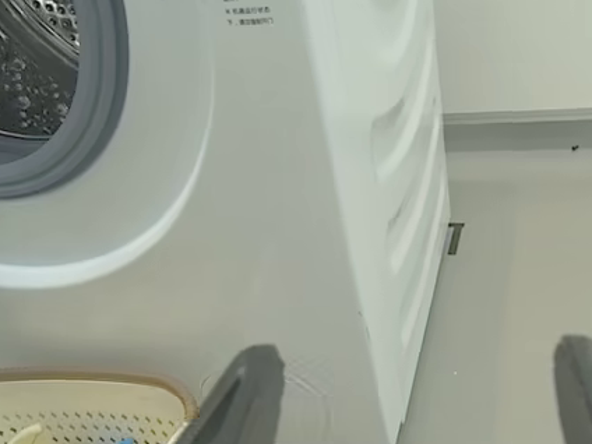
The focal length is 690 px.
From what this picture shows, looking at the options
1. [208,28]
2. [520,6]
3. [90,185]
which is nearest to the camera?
[208,28]

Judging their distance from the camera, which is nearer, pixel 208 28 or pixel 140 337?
pixel 208 28

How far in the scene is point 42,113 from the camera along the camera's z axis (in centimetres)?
61.4

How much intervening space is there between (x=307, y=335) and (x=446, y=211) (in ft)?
1.290

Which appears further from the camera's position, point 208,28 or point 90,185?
point 90,185

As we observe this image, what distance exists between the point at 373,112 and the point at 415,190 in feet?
0.570

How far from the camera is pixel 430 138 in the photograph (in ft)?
2.518

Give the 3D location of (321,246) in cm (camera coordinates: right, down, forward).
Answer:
(1.9, 1.8, 50.6)

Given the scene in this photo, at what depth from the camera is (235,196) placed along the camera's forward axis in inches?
19.82

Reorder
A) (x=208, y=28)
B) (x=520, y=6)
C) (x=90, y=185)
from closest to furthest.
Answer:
(x=208, y=28)
(x=90, y=185)
(x=520, y=6)

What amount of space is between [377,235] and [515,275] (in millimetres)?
366

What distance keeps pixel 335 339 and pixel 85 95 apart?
251 mm

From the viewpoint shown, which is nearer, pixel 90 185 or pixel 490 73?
pixel 90 185

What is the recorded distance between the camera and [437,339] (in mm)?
777

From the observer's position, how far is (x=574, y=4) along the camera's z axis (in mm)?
957

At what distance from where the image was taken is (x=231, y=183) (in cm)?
49.7

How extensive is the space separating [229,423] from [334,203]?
1.290 ft

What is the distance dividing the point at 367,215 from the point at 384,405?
0.578 ft

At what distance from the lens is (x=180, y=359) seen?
625mm

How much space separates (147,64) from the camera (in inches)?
19.14

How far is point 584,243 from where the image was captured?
0.872 metres

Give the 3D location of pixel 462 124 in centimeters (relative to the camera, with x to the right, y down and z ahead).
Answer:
(29.5, -17.3, 122.0)

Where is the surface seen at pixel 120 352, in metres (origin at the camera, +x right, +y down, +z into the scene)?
(-0.151, 0.116, 0.640)
